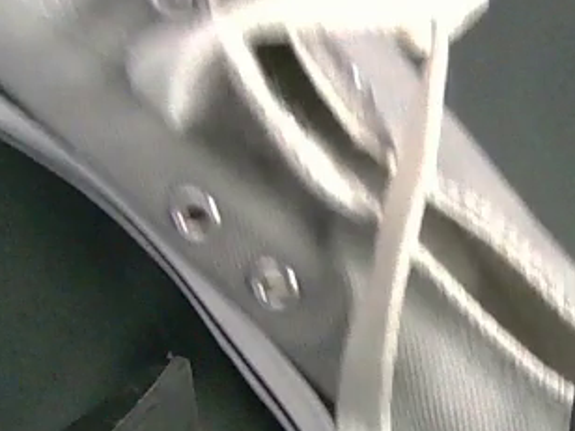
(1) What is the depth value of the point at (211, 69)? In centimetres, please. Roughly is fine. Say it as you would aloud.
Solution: Eleven centimetres
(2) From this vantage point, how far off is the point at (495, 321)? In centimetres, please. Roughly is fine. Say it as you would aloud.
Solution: Thirteen centimetres
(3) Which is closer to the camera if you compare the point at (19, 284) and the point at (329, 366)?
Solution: The point at (329, 366)
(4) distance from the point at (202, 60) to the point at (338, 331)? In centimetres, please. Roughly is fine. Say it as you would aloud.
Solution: Five centimetres
